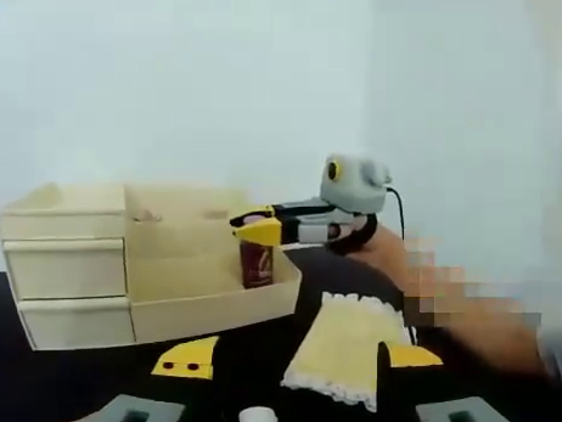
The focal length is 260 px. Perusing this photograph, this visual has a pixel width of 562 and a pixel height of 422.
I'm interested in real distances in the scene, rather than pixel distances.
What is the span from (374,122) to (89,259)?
70.6cm

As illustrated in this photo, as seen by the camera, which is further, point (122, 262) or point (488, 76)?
point (488, 76)

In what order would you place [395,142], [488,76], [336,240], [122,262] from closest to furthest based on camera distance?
1. [122,262]
2. [336,240]
3. [488,76]
4. [395,142]

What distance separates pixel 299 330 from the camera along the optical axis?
29.9 centimetres

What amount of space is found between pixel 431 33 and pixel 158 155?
722 mm

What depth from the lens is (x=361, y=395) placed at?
0.176 metres

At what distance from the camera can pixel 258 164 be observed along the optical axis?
0.526 meters

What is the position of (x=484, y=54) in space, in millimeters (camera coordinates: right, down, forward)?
(471, -386, 379)

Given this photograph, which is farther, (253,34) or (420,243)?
(420,243)

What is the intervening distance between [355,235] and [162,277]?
25.1 centimetres

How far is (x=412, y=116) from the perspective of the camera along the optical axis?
56.6 cm

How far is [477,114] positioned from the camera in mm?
428

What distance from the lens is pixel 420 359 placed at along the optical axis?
2.85 inches

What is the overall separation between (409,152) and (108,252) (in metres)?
0.640

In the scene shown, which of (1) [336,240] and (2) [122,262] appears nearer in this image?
(2) [122,262]

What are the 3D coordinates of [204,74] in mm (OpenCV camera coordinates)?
(-141, -250, 412)

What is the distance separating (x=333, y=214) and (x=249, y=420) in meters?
0.227

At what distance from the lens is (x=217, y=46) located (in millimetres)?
409

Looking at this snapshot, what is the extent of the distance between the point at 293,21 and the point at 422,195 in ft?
1.708

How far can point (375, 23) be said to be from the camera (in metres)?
0.621

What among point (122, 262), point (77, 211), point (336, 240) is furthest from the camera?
point (336, 240)

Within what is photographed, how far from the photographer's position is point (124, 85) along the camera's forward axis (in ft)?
1.083

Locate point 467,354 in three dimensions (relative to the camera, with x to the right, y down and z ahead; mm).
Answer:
(236, 180, 226)
